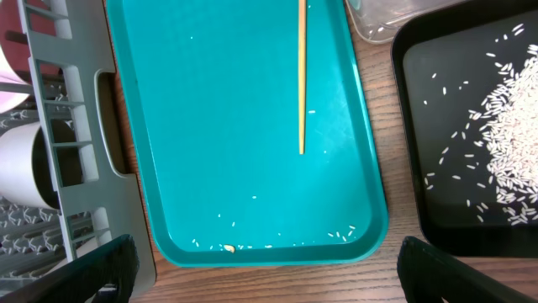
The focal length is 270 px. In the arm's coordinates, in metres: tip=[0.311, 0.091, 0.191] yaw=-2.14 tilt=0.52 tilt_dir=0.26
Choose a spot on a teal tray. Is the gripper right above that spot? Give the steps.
Teal tray: pixel (249, 196)
Spot straight below the gripper: (344, 170)
Offset right in the image: about -0.107 m
Offset up in the image: about -0.037 m
Image right, in the arm's axes = (cos(yaw), sin(yaw)) = (cos(-2.14), sin(-2.14)) = (-0.539, -0.842)
Image up, in the arm's axes = (-sin(yaw), cos(yaw)) = (0.842, -0.539)
Move = offset right * image right + offset up * image up = -0.107 * (-0.539, -0.842) + (-0.037) * (0.842, -0.539) = (0.027, 0.110) m
Goal = tip + move = (0.311, 0.091) + (0.027, 0.110) = (0.338, 0.201) m
Length of the move = sqrt(0.027^2 + 0.110^2) = 0.113 m
Lined up (within 0.02 m)? 0.113 >= 0.02, so no
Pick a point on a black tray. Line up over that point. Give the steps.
Black tray: pixel (443, 42)
Spot straight below the gripper: (344, 170)
Offset right in the image: about 0.080 m
Offset up in the image: about 0.116 m
Image right, in the arm's axes = (cos(yaw), sin(yaw)) = (cos(-2.14), sin(-2.14)) = (-0.539, -0.842)
Image up, in the arm's axes = (-sin(yaw), cos(yaw)) = (0.842, -0.539)
Move = offset right * image right + offset up * image up = 0.080 * (-0.539, -0.842) + 0.116 * (0.842, -0.539) = (0.055, -0.130) m
Goal = tip + move = (0.311, 0.091) + (0.055, -0.130) = (0.366, -0.039) m
Length of the move = sqrt(0.055^2 + (-0.130)^2) = 0.141 m
Lined up before the move (within 0.02 m)? 0.141 >= 0.02, so no
